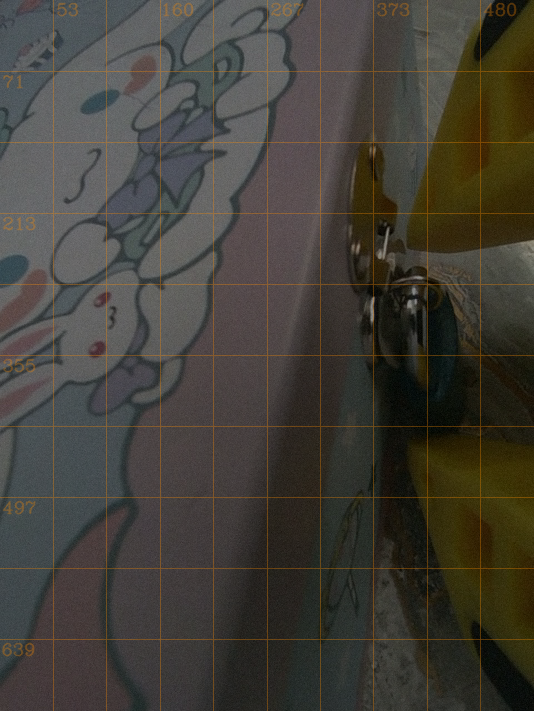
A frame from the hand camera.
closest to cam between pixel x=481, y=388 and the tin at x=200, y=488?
tin at x=200, y=488
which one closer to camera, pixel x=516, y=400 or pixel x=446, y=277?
pixel x=516, y=400
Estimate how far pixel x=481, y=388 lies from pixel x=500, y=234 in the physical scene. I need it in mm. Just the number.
37
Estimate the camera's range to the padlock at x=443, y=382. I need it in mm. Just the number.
82
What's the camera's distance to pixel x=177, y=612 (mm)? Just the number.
34
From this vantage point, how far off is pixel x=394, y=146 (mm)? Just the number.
79
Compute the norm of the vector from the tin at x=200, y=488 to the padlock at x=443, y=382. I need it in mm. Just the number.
60
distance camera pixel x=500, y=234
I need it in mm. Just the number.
81
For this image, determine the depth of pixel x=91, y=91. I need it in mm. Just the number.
76
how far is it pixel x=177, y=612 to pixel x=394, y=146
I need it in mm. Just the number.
80
